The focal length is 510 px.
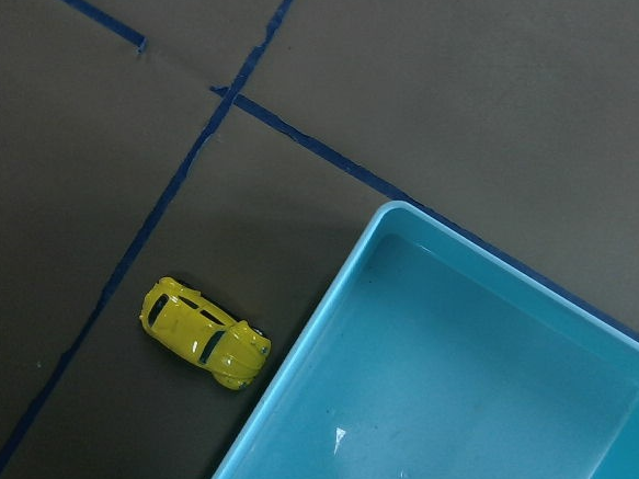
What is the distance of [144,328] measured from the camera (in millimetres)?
368

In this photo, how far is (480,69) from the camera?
0.361 meters

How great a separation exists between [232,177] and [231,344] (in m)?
0.120

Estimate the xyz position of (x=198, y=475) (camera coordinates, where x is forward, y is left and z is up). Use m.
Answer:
(0.367, 0.088, -0.171)

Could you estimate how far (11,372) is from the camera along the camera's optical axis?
0.375 m

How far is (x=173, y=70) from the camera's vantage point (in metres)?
0.371

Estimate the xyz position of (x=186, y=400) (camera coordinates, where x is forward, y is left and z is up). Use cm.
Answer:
(36.7, 9.6, -11.7)

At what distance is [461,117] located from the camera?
1.184 ft

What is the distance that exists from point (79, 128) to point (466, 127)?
0.931 feet

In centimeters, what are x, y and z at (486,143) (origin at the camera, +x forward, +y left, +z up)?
(36.0, -11.7, 6.8)

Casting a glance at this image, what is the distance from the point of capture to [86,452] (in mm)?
371

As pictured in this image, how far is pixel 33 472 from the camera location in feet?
1.224

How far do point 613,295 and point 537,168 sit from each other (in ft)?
0.336

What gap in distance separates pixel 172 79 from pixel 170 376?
21.8 cm

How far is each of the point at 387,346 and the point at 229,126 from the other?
0.195 m

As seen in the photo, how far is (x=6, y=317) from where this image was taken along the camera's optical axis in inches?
14.82

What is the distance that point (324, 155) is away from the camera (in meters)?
0.364

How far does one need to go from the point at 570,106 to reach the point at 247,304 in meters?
0.267
